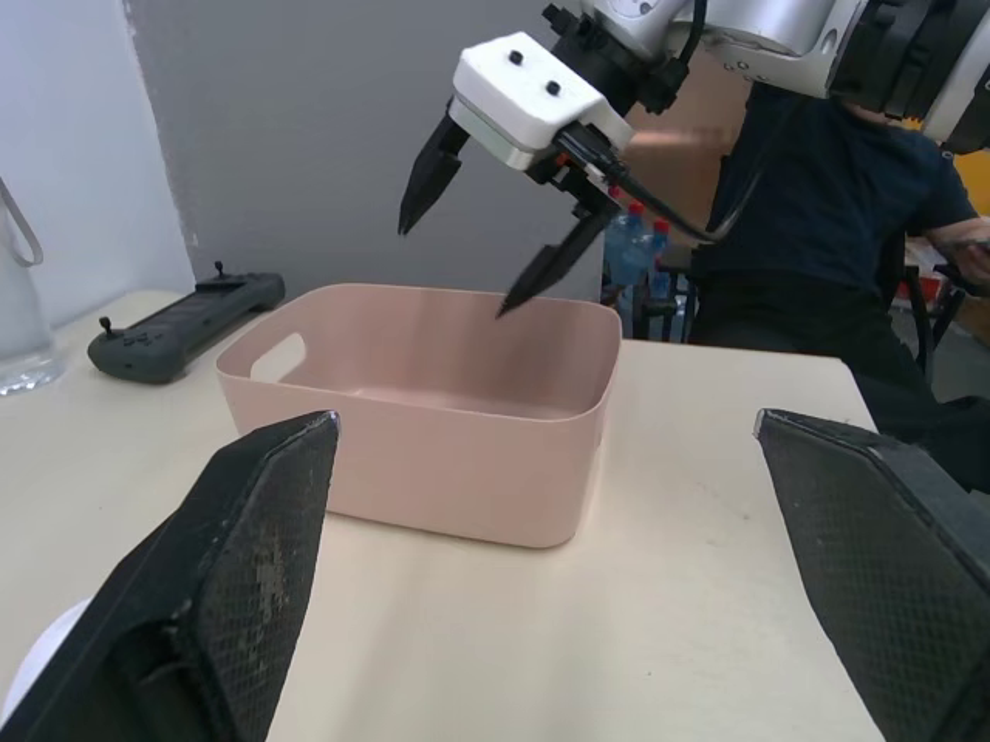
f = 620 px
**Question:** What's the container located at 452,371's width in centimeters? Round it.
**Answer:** Roughly 21 centimeters

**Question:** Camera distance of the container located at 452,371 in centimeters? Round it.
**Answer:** Roughly 47 centimeters

